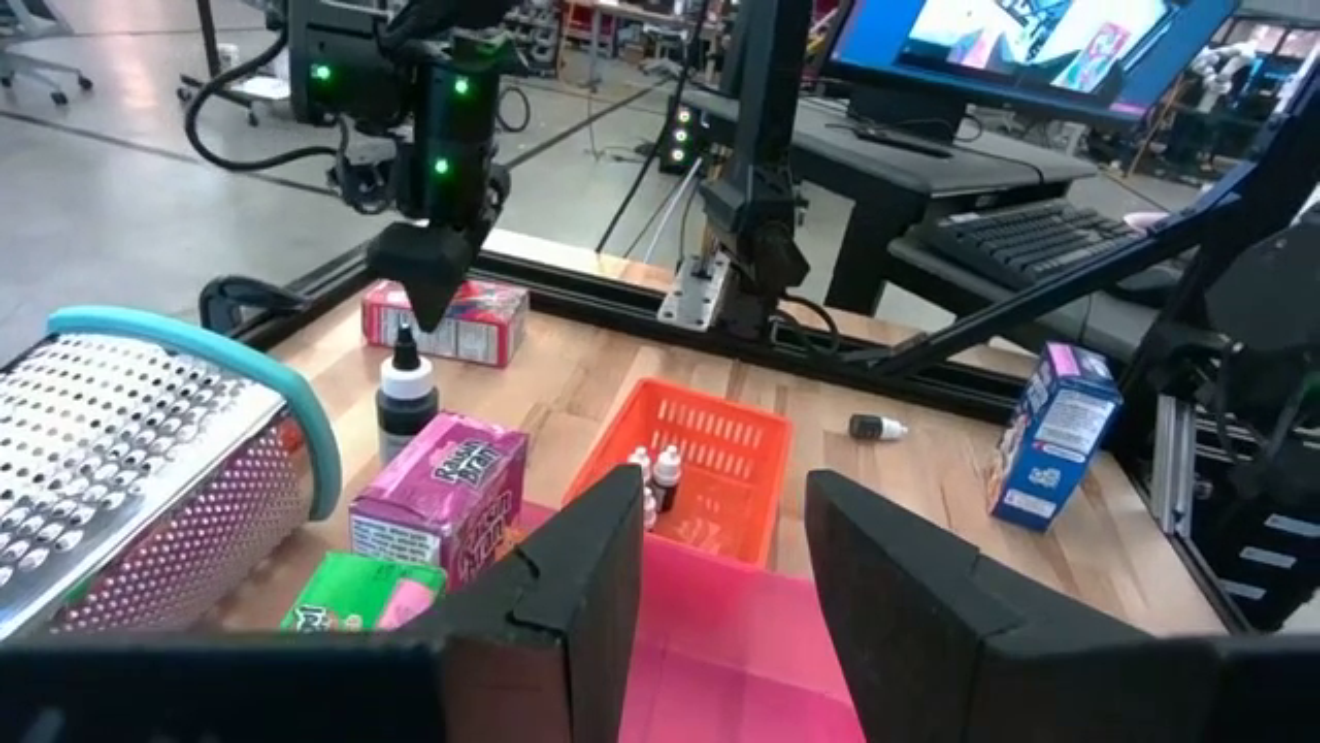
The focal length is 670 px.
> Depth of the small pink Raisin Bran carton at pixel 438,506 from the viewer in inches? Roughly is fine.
10 in.
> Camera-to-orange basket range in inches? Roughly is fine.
19 in.
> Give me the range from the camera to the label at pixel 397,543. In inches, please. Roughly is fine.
10 in.
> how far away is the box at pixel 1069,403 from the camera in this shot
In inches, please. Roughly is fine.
18 in.
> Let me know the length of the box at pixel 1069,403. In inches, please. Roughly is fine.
5 in.
